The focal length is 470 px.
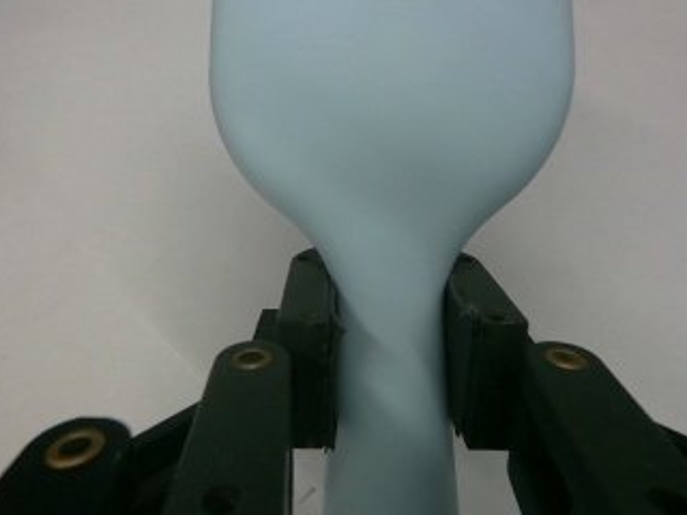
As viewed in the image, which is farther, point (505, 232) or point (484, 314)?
point (505, 232)

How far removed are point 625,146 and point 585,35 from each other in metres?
0.063

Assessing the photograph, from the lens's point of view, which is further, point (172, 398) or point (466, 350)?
point (172, 398)

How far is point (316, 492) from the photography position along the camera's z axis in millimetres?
137

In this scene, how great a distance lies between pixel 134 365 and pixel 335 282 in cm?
10.3

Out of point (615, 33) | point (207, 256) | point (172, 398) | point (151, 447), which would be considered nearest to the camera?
point (151, 447)

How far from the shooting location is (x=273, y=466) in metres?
0.049

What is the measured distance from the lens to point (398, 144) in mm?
74

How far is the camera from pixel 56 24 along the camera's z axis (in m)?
0.228

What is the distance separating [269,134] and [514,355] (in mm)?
52

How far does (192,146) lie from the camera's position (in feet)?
0.632

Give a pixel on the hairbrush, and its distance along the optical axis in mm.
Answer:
(391, 215), 79 mm

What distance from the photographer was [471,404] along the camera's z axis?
7.6cm

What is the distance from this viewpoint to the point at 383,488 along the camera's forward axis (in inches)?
3.27

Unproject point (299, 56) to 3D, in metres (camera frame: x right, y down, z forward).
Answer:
(-0.006, -0.030, 0.068)

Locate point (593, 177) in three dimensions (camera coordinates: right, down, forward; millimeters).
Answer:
(96, -31, 178)

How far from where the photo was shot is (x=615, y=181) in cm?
17.7
